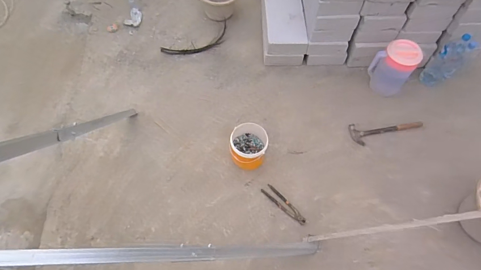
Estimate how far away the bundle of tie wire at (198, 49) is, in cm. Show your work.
Opposite edges: (160, 51), (226, 23)
True size ≈ 39.5 cm
Size in the image = √((226 - 160)² + (51 - 23)²) = 72 px
Focal length ≈ 320 px
Depth = focal length × true size / size in the image = 320 × 39.5 / 72 = 175.6 cm
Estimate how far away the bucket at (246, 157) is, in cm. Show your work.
Opposite edges: (249, 122), (249, 169)
True size ≈ 20.7 cm
Size in the image = 169 - 122 = 47 px
Depth = focal length × true size / size in the image = 320 × 20.7 / 47 = 140.9 cm
